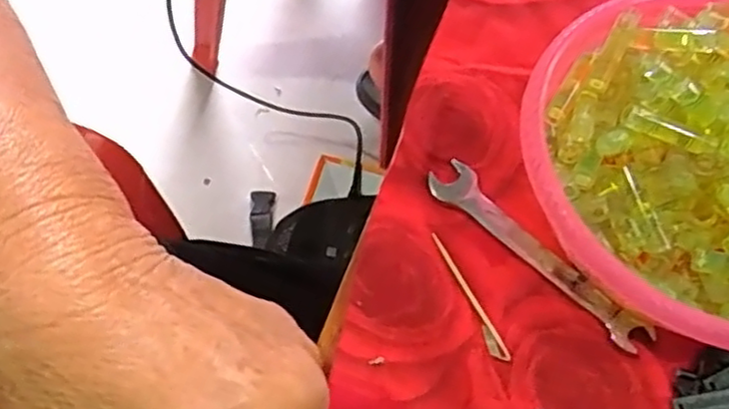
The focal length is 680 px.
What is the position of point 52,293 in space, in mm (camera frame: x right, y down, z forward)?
(-74, 21, 163)

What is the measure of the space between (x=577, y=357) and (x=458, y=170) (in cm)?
9.9

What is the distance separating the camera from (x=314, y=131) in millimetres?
897

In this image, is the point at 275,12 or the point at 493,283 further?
the point at 275,12

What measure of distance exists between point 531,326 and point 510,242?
0.039 metres

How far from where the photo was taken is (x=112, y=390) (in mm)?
158

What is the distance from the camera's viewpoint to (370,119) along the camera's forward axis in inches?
35.84

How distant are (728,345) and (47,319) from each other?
22.3cm

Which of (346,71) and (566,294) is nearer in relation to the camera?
(566,294)

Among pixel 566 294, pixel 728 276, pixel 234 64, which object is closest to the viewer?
pixel 728 276

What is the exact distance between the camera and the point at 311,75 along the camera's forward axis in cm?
99.7

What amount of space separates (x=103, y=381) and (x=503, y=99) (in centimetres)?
24.5

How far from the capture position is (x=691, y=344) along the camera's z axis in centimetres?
28.5

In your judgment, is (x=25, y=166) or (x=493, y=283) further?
(x=493, y=283)

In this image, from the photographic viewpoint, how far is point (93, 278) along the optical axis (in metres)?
0.169

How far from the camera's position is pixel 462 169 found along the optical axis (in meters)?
0.322

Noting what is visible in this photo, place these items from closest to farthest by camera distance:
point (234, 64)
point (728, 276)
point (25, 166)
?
point (25, 166), point (728, 276), point (234, 64)

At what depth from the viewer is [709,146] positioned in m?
0.288

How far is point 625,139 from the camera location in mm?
288

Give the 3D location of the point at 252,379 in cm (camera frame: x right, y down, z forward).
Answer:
(-2.8, 4.4, 17.0)

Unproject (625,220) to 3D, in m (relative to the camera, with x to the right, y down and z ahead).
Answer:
(0.110, 0.007, 0.288)

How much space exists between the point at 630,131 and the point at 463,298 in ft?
0.328

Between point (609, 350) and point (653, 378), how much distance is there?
2.0cm
